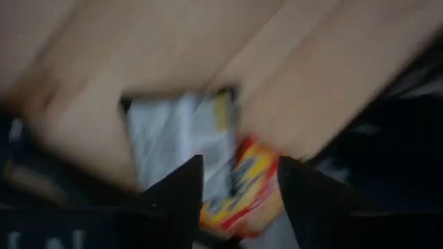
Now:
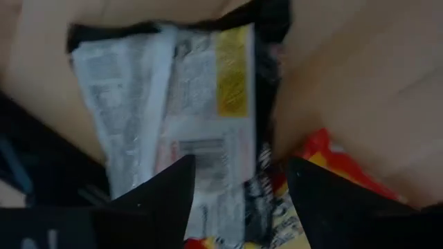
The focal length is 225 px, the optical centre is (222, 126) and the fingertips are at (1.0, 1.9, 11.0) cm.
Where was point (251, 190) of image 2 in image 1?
[231, 165]
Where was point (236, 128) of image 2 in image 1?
[223, 138]
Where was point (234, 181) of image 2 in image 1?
[223, 162]
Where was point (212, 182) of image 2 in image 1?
[211, 165]
